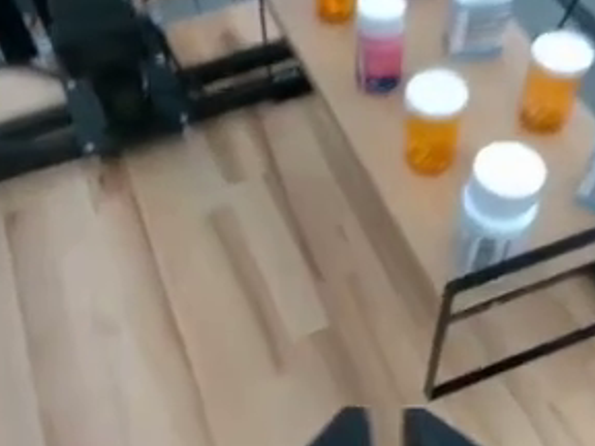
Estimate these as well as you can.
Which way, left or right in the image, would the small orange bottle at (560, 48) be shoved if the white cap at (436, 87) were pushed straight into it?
Right

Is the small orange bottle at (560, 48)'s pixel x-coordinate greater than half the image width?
Yes

